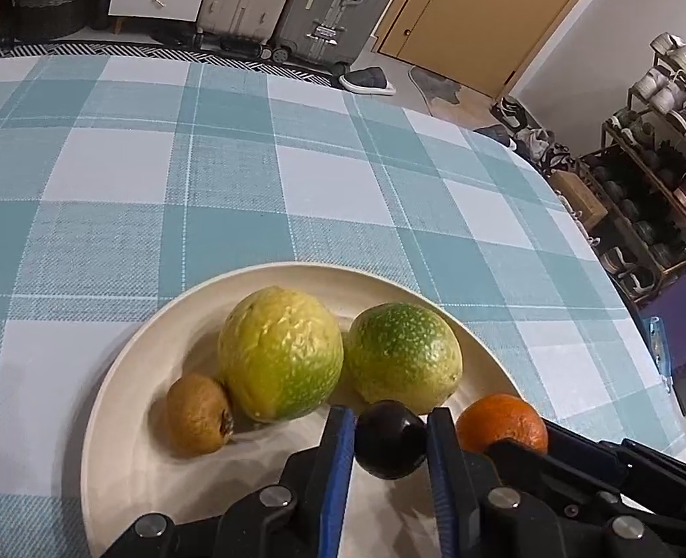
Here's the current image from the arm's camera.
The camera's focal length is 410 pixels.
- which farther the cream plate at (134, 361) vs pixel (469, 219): pixel (469, 219)
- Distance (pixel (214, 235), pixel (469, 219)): 20.6 centimetres
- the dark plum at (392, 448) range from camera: 11.8 centimetres
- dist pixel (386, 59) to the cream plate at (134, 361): 211.4 centimetres
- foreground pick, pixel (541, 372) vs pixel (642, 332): pixel (541, 372)
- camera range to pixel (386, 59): 188.6 centimetres
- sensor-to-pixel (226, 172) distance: 24.7 centimetres
